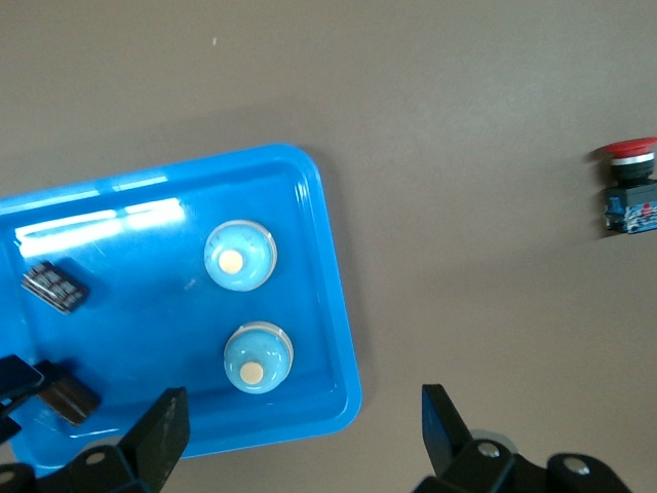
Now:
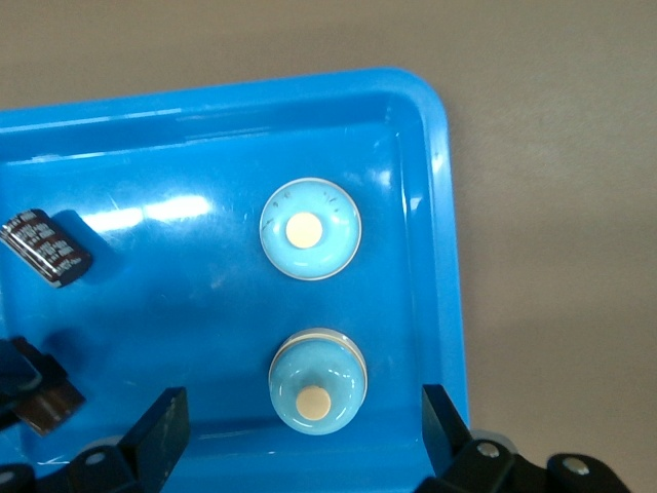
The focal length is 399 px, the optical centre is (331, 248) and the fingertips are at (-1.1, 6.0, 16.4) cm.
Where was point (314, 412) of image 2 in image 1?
[253, 378]
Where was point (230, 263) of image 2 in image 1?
[189, 284]
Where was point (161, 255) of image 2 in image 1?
[139, 283]
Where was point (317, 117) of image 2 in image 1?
[235, 178]
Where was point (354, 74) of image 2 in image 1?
[253, 150]
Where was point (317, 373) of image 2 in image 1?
[254, 353]
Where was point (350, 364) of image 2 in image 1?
[276, 344]
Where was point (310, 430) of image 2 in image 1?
[253, 391]
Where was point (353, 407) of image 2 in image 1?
[282, 372]
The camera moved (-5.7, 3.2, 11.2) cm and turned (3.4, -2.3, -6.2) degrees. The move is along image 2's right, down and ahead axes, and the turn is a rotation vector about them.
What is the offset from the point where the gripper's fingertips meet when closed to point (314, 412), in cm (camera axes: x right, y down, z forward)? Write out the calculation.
In image 1: (253, 378)
Lens distortion: small
Without the rotation = (253, 378) rotated by (-3.4, 2.3, 6.2) degrees = (253, 395)
Parallax in x = 253 - 314 = -61 px
Pixels from centre = 253 - 331 = -78 px
Depth = (focal length * move right - pixels from centre * move ahead) / parallax = (399 * (-5.7) - (-78) * 11.2) / (-61) = (-2274.3 - (-873.6)) / (-61) = -1400.7 / (-61) = 23.0 cm
Right of the camera = (x - centre x) * depth / focal length = (314 - 331) * 23.0 / 399 = -1.0 cm
Down from the camera = (y - centre y) * depth / focal length = (412 - 248) * 23.0 / 399 = 9.5 cm
From the fingertips = (right, down, depth) - fingertips = (-1.0, 9.5, 23.0) - (-1.1, 6.0, 16.4) = (0.1, 3.5, 6.6) cm
Between the fingers? no
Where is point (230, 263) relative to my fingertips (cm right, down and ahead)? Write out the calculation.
In image 1: (189, 284)
Lens distortion: small
Without the rotation = (189, 284) rotated by (-3.4, 2.3, 6.2) degrees = (202, 293)
Parallax in y = 293 - 263 = 30 px
Pixels from centre = 293 - 248 = 45 px
Depth = (focal length * move down - pixels from centre * move ahead) / parallax = (399 * 3.2 - 45 * 11.2) / 30 = (1276.8 - 504) / 30 = 772.8 / 30 = 25.8 cm
Right of the camera = (x - centre x) * depth / focal length = (230 - 331) * 25.8 / 399 = -6.5 cm
Down from the camera = (y - centre y) * depth / focal length = (263 - 248) * 25.8 / 399 = 1.0 cm
From the fingertips = (right, down, depth) - fingertips = (-6.5, 1.0, 25.8) - (-1.1, 6.0, 16.4) = (-5.4, -5.0, 9.4) cm
Between the fingers? no
